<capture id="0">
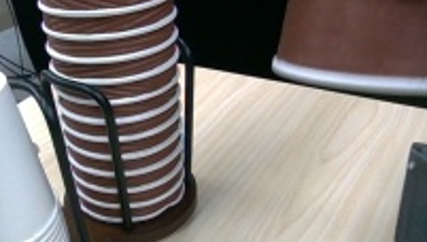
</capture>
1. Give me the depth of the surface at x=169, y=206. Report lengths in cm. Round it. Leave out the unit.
34
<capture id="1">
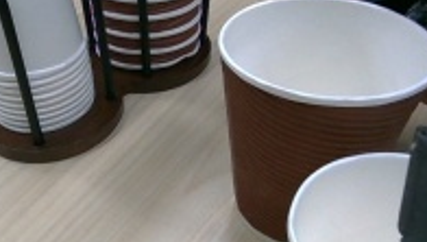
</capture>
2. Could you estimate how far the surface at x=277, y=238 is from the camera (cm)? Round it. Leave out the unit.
26
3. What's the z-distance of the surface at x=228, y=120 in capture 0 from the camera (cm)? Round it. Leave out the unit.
48
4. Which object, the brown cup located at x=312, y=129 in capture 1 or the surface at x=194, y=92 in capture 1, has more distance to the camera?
surface at x=194, y=92 in capture 1
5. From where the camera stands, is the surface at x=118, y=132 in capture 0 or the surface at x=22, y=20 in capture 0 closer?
surface at x=118, y=132 in capture 0
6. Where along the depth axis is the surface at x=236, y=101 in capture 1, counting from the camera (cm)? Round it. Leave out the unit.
21
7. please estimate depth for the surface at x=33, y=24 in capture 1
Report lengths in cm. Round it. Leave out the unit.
26
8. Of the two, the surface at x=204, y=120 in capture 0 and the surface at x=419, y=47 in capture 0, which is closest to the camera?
surface at x=419, y=47 in capture 0
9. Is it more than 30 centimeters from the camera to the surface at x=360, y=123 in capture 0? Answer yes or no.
yes
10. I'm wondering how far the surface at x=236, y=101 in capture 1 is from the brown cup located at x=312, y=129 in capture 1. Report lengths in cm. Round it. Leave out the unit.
3
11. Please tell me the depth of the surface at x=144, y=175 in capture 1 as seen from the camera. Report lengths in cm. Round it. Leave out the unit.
30
